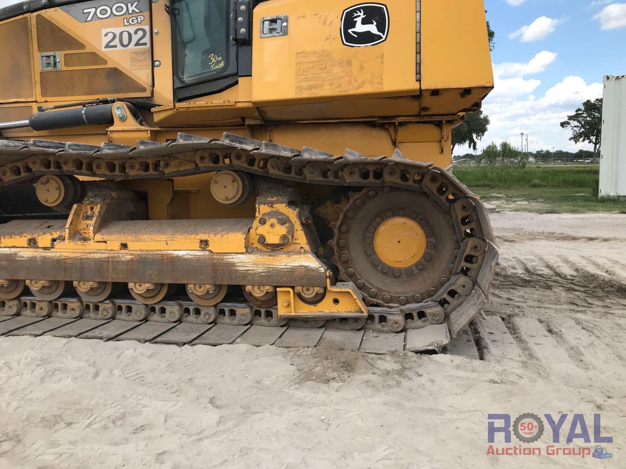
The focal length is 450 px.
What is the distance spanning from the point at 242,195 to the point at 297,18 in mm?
1479

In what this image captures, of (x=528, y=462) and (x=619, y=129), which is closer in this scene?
(x=528, y=462)

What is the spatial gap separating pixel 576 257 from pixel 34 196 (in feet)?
24.6

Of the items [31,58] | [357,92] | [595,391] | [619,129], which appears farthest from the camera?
[619,129]

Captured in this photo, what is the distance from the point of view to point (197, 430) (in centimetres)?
238

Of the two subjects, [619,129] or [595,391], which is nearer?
[595,391]

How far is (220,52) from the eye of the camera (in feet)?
13.3

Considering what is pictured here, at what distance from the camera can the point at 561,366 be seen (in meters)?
3.13

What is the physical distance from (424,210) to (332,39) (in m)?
1.53

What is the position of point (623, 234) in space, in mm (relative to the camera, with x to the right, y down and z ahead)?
(6191, -3, 9047)

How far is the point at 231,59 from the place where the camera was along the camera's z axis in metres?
3.93

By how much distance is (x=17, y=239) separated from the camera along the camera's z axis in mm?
4098

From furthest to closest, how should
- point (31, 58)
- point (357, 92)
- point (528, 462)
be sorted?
point (31, 58)
point (357, 92)
point (528, 462)

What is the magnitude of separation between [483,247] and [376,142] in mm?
1289

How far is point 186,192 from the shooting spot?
443cm

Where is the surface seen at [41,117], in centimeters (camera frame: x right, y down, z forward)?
(-261, -113, 435)

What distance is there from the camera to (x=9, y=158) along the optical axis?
155 inches

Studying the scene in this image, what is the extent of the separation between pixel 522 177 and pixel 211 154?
75.3 ft

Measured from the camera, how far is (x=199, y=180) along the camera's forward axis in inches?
169

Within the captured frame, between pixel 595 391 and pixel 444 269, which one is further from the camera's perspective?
pixel 444 269

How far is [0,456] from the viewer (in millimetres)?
2211

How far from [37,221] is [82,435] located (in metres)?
2.64

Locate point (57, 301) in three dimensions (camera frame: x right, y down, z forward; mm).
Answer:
(-2356, 617, 4176)
